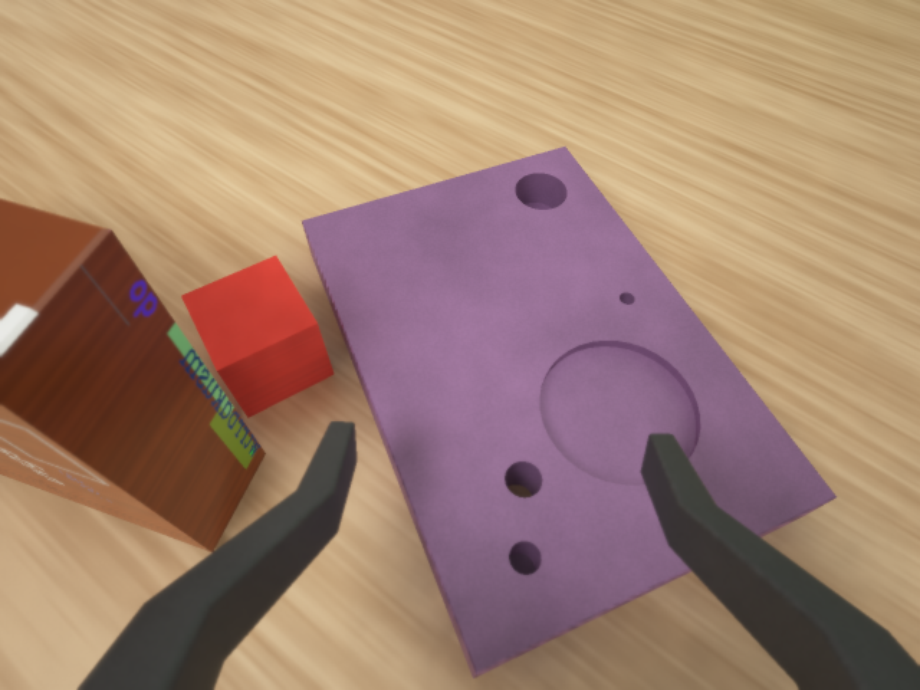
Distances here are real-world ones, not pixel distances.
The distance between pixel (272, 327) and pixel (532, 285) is 8 centimeters.
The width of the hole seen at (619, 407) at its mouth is 5 centimeters.
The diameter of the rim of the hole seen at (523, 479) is 1 centimeter.
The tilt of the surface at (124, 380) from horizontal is 90°.
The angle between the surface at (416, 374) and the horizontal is 0°.
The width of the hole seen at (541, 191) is 2 centimeters.
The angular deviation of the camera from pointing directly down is 32°.
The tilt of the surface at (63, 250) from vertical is 90°.
